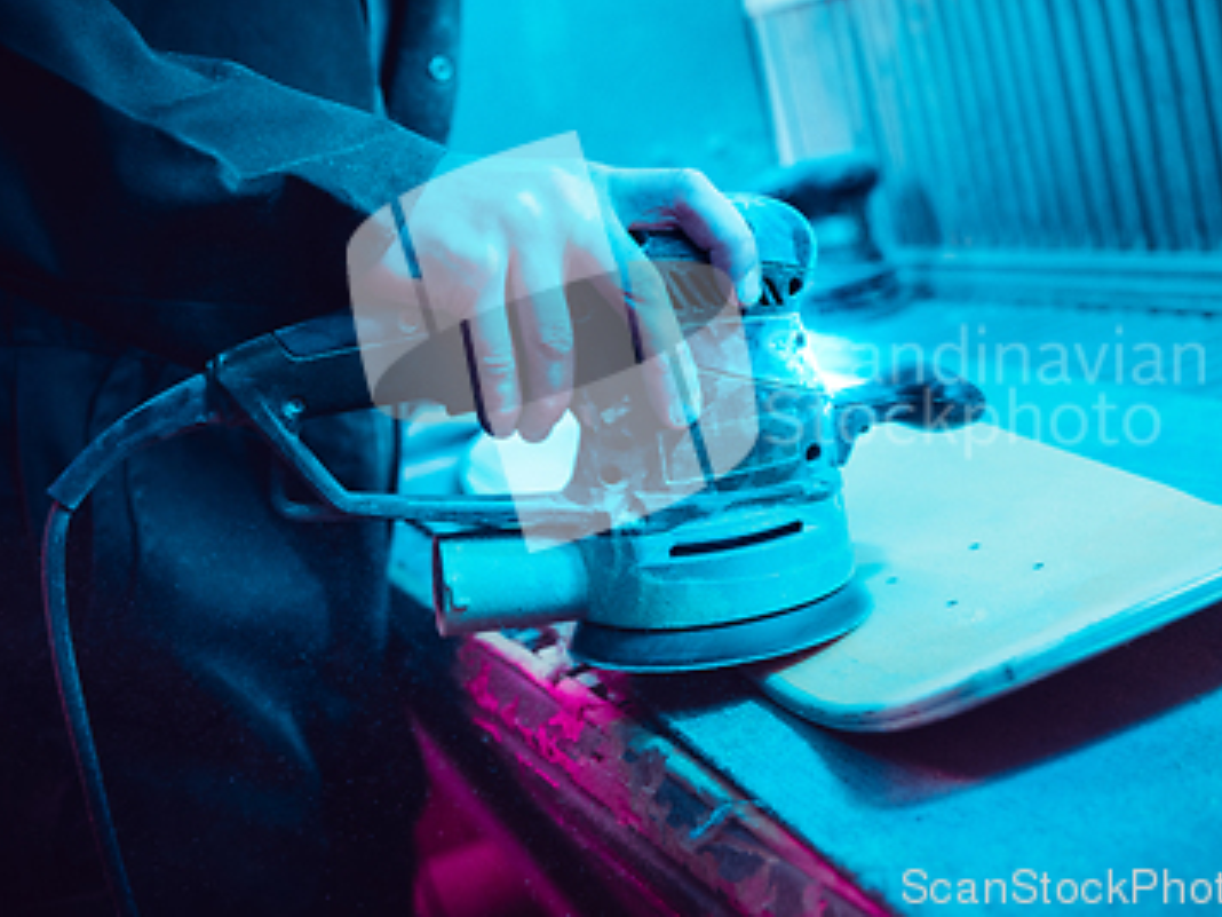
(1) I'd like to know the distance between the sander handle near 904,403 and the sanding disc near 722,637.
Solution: 19.3 cm
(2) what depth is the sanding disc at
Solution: 65.8 cm
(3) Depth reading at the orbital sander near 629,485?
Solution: 68.6 cm
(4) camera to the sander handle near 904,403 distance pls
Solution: 78.4 cm
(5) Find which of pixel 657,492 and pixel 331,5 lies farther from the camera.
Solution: pixel 331,5
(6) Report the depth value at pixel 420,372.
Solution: 65.7 cm
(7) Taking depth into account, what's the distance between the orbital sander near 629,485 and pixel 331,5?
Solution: 39.1 cm
